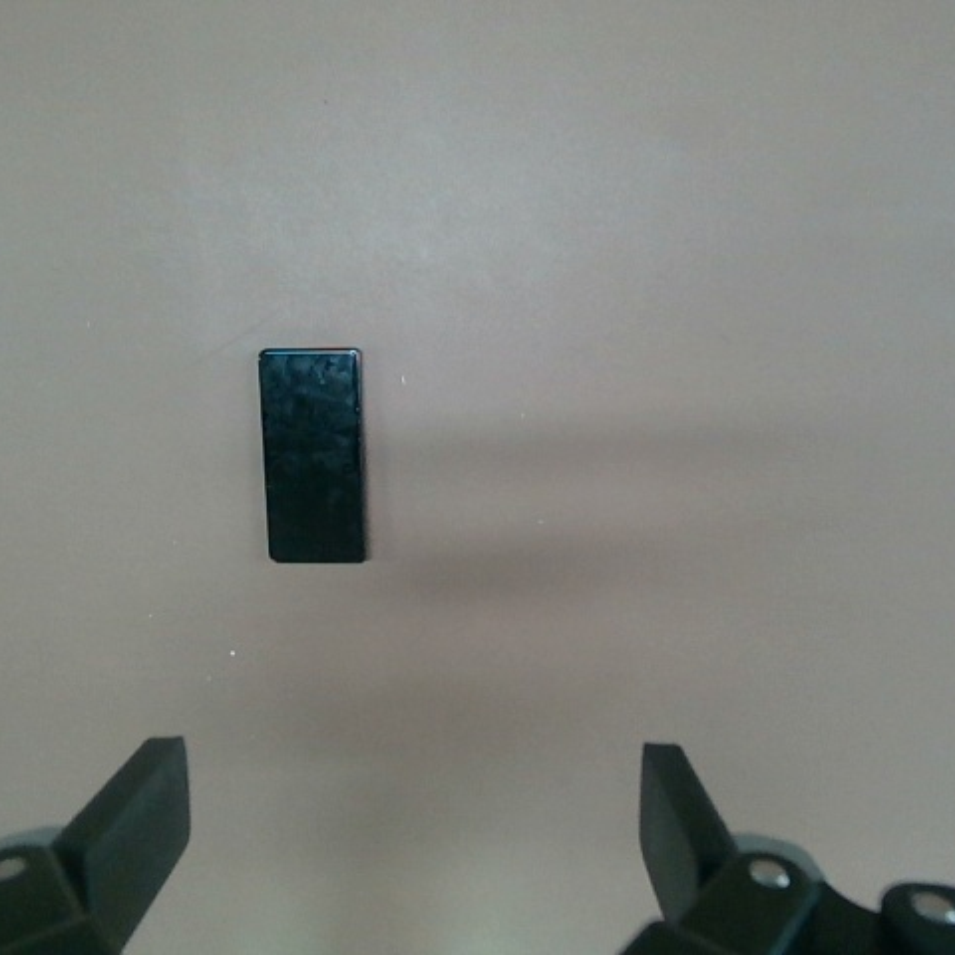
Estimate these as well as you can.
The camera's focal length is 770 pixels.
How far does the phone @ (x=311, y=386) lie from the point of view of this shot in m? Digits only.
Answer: 0.550
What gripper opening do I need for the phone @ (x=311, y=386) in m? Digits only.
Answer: 0.073
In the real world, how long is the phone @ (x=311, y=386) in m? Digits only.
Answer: 0.156
